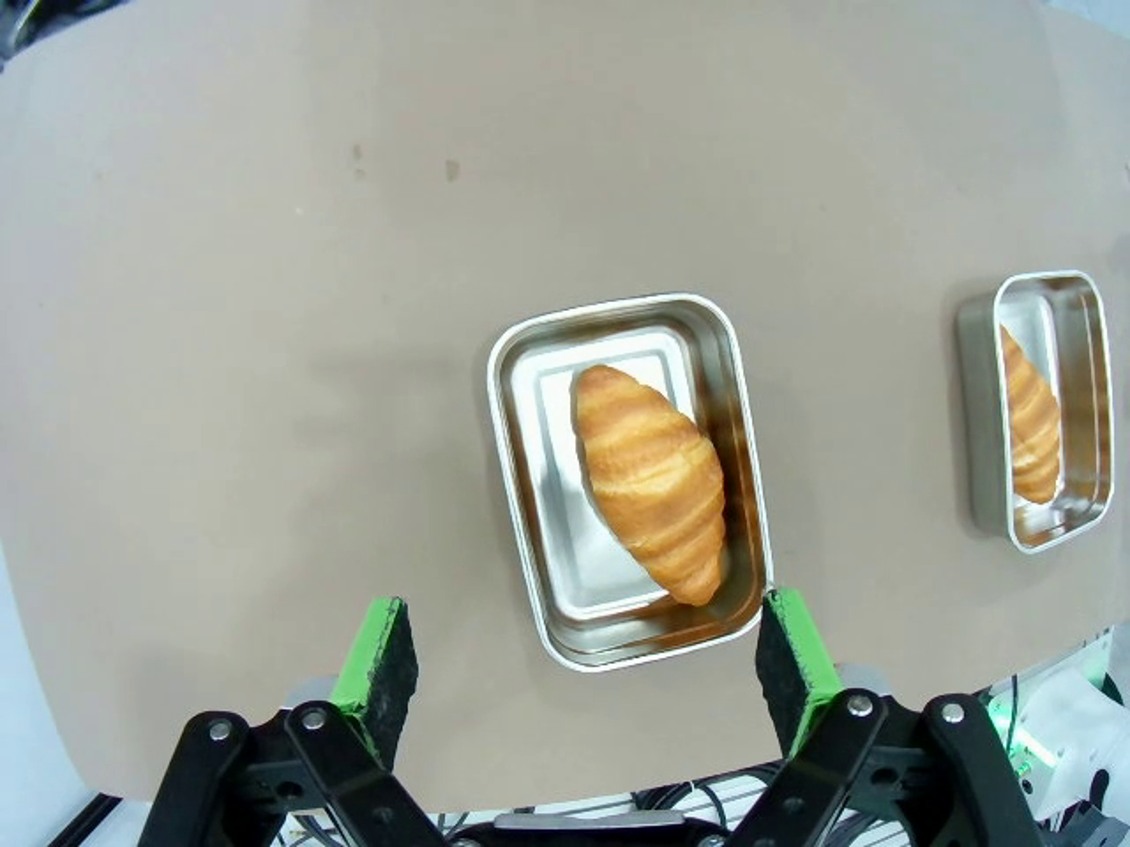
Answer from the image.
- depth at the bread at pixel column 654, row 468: 32.0 centimetres
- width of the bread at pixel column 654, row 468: 6.7 centimetres
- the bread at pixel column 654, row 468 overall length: 13.1 centimetres
